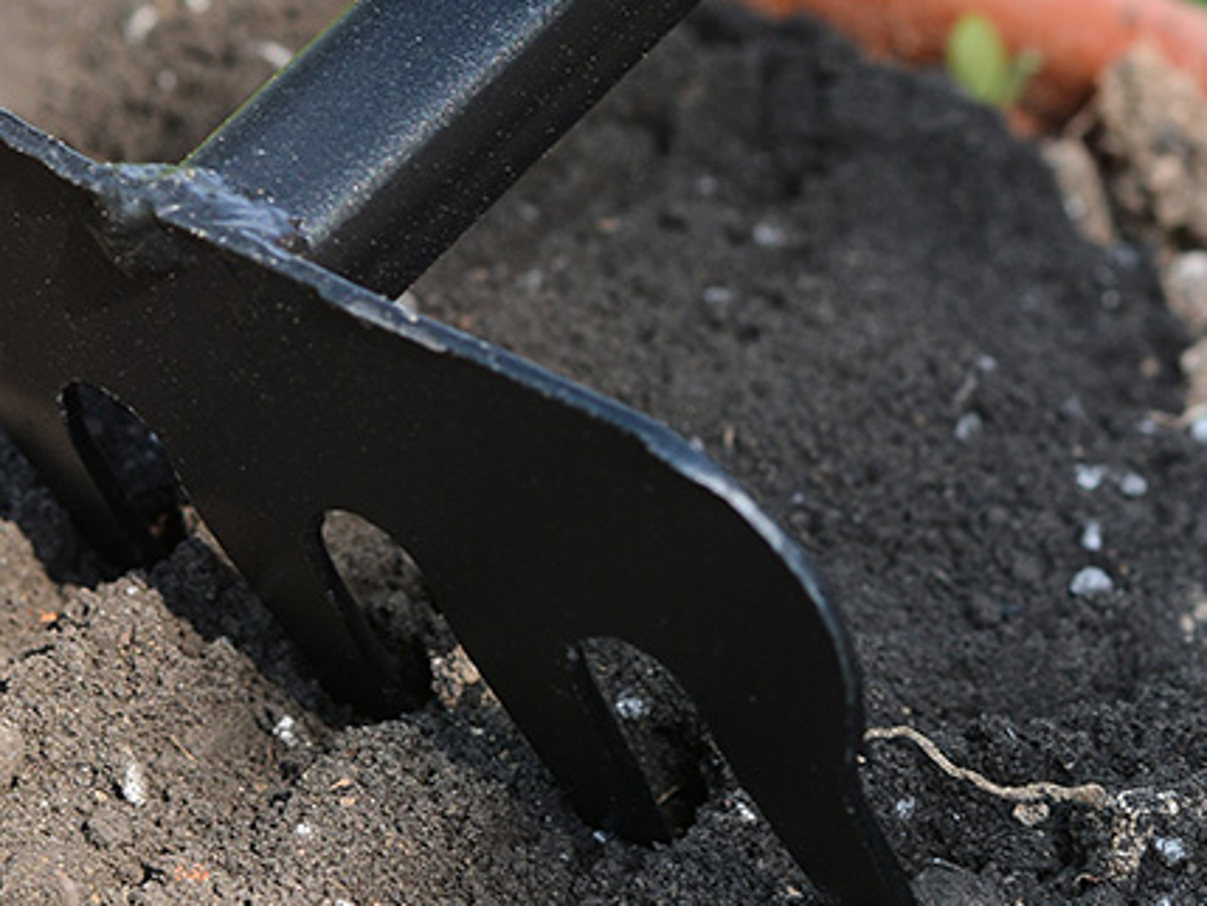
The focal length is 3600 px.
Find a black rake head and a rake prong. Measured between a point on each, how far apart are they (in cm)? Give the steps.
Black rake head: pixel (308, 429), depth ≈ 27.2 cm
Rake prong: pixel (316, 609), depth ≈ 28.6 cm
Difference in the image plane ≈ 1.6 cm
Depth difference = 28.6 − 27.2 = 1.4 cm
Distance = √(difference in the image plane² + depth difference²) = √(1.6² + 1.4²) = 2.1 cm
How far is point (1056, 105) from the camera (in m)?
0.38
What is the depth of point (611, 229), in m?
0.35
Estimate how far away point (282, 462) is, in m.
0.28
